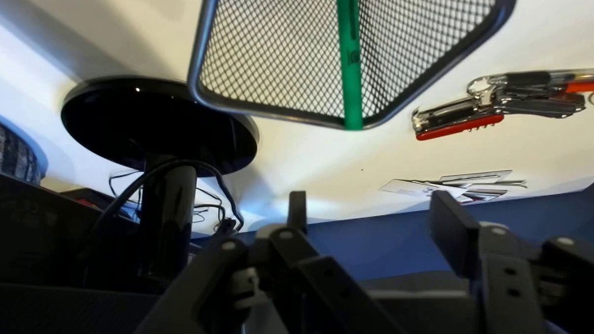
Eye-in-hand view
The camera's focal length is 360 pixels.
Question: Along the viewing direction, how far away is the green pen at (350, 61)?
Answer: about 17.8 centimeters

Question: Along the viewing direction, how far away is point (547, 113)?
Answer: about 36.7 centimeters

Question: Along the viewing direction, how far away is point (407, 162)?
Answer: about 49.6 centimeters

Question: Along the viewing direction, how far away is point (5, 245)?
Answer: about 22.7 centimeters

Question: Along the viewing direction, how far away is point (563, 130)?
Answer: about 42.6 centimeters

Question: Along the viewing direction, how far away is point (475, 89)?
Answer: about 34.5 centimeters

